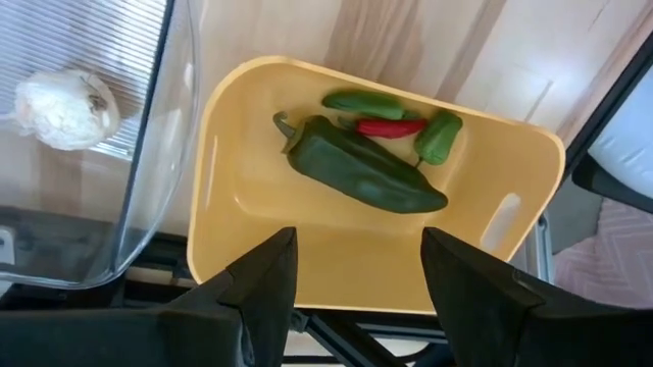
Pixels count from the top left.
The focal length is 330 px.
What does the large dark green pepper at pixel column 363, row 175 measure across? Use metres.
0.042
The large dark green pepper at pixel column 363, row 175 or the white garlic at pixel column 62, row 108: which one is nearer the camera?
white garlic
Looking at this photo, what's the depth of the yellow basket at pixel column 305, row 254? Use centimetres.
24.7
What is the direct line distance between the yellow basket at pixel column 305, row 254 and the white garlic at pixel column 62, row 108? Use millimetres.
168
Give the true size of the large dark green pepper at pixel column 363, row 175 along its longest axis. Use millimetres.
131
